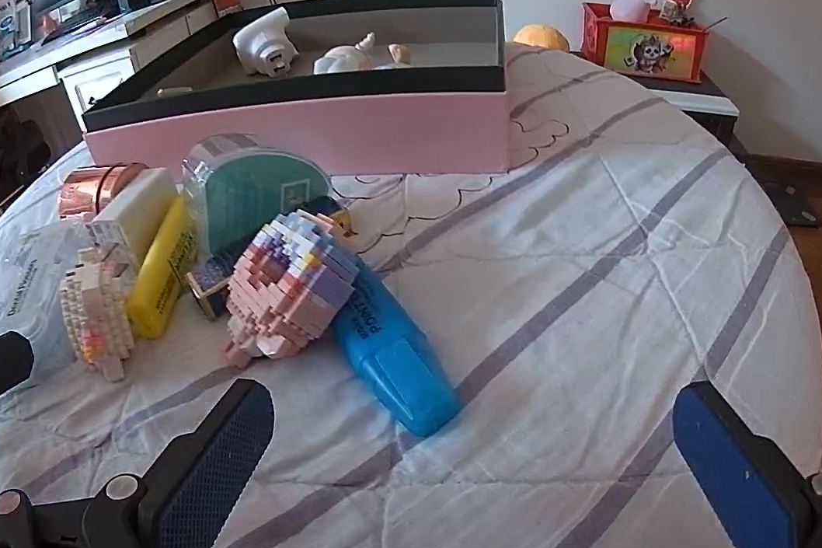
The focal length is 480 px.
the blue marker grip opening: 25 millimeters.
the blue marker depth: 151 millimeters.
